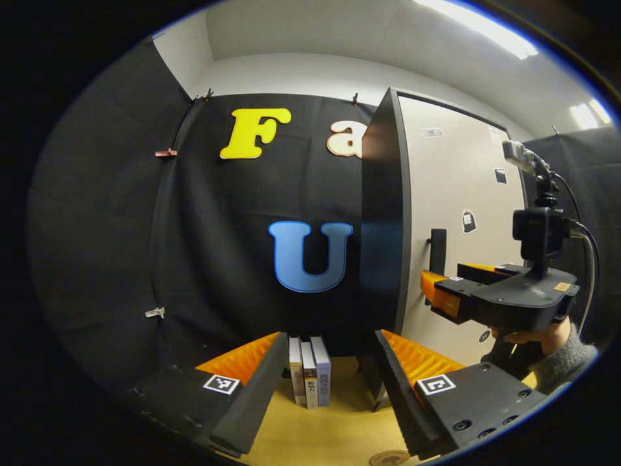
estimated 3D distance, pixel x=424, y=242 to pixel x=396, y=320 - 6.7 inches
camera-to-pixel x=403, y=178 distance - 12.9 inches
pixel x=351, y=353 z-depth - 29.8 inches
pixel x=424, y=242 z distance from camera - 12.7 inches
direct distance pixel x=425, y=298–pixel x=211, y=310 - 30.7 inches
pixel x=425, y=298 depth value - 12.7 inches
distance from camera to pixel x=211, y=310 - 28.9 inches
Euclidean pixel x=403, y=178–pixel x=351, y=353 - 32.8 inches
